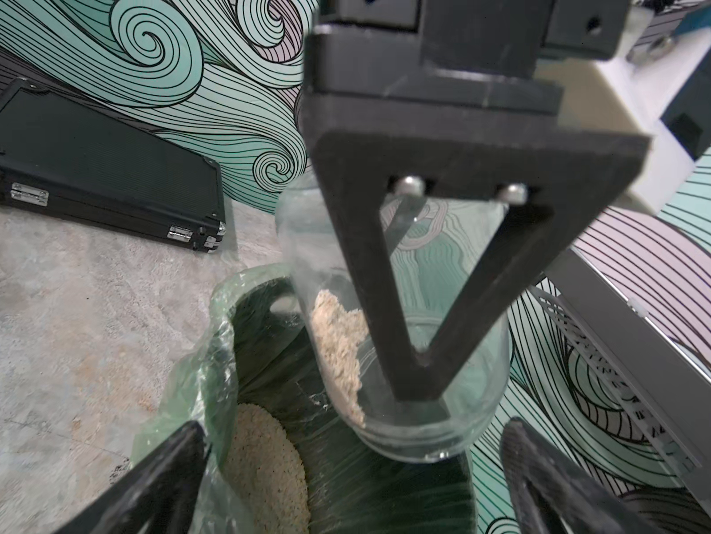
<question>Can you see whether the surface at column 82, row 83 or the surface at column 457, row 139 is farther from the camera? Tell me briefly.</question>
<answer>The surface at column 82, row 83 is farther.</answer>
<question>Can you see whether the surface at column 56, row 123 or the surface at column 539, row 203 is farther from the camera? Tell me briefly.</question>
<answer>The surface at column 56, row 123 is farther.</answer>
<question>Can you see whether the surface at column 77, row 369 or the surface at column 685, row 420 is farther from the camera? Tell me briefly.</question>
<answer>The surface at column 77, row 369 is farther.</answer>
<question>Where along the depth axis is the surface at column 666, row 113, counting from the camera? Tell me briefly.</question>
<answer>0.102 meters or so.</answer>
